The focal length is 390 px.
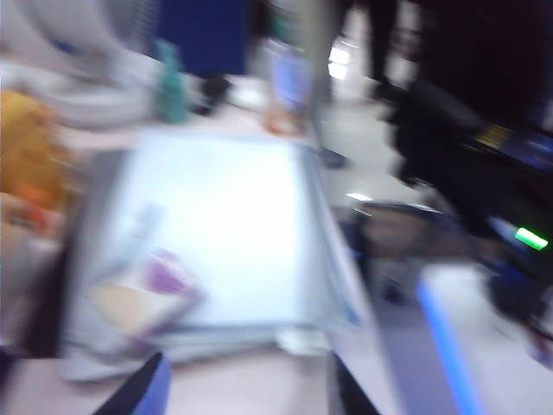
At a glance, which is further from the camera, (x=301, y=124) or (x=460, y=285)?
(x=301, y=124)

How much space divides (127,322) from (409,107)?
3.306 ft

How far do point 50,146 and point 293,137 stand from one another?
1.090 ft

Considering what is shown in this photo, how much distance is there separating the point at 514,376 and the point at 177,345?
300 millimetres

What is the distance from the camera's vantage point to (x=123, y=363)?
1.027ft

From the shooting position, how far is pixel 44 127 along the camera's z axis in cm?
42.9

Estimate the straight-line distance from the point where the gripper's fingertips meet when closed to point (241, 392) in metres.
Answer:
0.26

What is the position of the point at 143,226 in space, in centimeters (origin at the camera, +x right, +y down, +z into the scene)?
(-15.0, 2.0, 41.8)

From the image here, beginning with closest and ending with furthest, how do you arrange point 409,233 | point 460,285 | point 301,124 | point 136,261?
point 136,261 → point 460,285 → point 301,124 → point 409,233

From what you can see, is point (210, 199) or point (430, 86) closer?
point (210, 199)

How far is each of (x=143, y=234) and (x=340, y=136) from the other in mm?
1778

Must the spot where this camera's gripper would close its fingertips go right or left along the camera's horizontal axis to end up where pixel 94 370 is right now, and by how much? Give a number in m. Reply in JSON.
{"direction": "left", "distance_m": 0.139}

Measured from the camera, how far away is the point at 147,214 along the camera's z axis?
43.4cm

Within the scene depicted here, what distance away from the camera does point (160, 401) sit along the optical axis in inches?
3.57

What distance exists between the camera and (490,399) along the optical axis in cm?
33.7

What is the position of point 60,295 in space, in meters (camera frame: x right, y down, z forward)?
(-0.215, 0.083, 0.379)

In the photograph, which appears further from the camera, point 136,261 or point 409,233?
point 409,233

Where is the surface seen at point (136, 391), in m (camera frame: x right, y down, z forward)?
(-0.030, 0.037, 0.080)

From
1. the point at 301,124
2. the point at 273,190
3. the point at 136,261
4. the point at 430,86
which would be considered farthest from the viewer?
the point at 430,86

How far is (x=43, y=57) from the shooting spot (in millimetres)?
577

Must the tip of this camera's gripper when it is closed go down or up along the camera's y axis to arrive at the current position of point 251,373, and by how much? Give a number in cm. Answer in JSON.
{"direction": "down", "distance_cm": 10.3}

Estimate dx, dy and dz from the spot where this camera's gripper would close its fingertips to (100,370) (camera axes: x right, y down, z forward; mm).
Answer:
(-134, 89, 214)

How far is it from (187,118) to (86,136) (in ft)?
0.51

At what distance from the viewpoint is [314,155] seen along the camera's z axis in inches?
22.41

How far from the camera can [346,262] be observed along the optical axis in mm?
437

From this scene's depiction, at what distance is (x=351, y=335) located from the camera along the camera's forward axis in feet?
1.21

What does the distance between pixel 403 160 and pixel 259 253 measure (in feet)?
3.03
